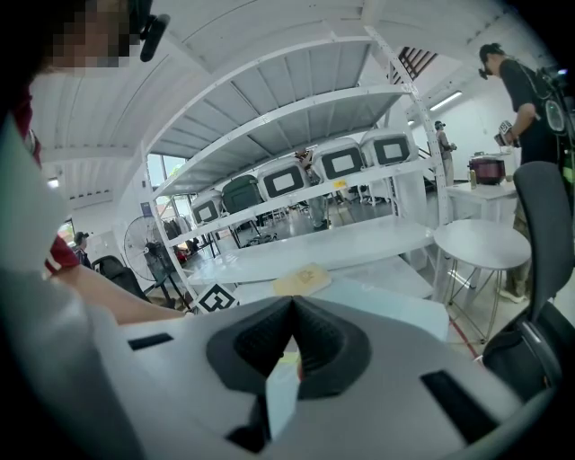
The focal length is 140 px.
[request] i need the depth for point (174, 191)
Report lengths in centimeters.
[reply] Approximately 100.1cm.
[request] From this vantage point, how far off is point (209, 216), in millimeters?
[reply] Depth: 954mm.
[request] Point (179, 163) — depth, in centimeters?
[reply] Its depth is about 365.7cm.
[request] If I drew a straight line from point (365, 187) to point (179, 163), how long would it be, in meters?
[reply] My estimate is 6.311m.
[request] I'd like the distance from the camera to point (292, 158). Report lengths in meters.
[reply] 0.807m.
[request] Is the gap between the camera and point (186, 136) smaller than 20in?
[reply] nope
